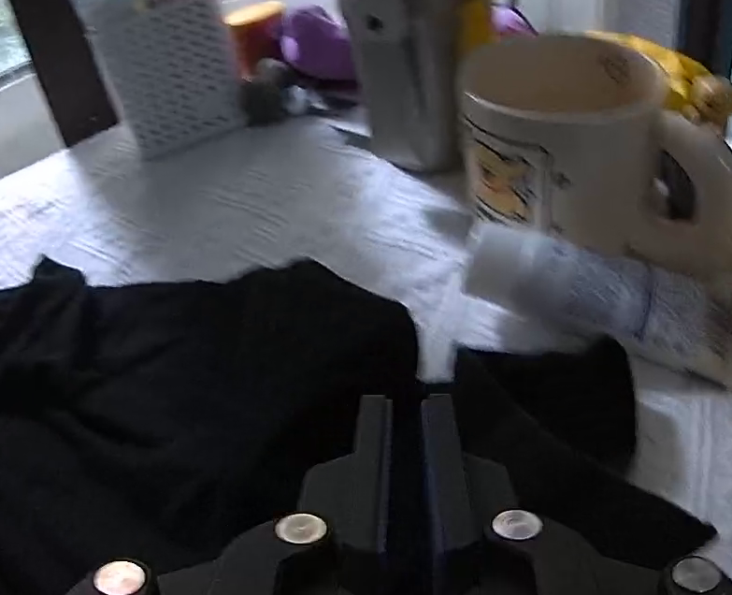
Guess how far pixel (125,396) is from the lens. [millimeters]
Around 244 mm.
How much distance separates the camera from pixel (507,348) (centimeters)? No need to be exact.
Looks like 23 cm.
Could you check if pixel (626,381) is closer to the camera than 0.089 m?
no
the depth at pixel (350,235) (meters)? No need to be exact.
The camera is 0.31 m from pixel (350,235).
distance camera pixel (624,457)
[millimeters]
The camera is 183 mm from pixel (624,457).
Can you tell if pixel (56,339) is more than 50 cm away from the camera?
no
